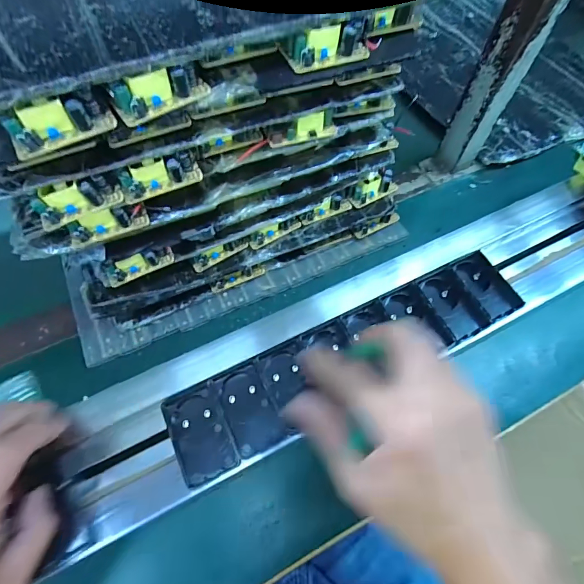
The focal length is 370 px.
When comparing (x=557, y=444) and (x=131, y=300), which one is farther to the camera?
(x=557, y=444)

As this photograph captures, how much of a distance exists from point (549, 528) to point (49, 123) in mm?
662

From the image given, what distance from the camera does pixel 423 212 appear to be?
49.6 cm

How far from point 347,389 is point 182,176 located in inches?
8.29

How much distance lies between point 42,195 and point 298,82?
0.208 m

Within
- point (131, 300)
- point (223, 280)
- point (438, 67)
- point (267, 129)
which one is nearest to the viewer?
point (267, 129)

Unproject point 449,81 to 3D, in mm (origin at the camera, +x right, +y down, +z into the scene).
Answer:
(263, -353, 614)

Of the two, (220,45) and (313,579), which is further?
(313,579)

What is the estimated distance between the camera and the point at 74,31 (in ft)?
0.779

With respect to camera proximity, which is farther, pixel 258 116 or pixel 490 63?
pixel 490 63

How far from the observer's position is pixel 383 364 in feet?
0.742

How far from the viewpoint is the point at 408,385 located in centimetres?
21.7

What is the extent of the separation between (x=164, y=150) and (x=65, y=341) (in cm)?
24.5

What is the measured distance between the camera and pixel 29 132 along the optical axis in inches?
8.96

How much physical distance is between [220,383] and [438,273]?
239mm

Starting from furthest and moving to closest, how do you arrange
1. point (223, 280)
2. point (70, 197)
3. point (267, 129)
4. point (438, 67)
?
point (438, 67) > point (223, 280) > point (267, 129) > point (70, 197)

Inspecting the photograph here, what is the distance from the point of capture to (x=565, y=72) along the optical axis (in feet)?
2.099

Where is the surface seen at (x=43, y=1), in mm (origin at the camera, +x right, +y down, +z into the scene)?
(-171, -199, 252)

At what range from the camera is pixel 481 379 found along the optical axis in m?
0.391

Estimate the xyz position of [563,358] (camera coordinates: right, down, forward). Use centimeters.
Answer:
(29.9, 7.3, 40.4)

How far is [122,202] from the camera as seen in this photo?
0.294 metres

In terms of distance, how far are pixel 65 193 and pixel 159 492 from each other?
262 mm

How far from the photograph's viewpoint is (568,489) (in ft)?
1.457
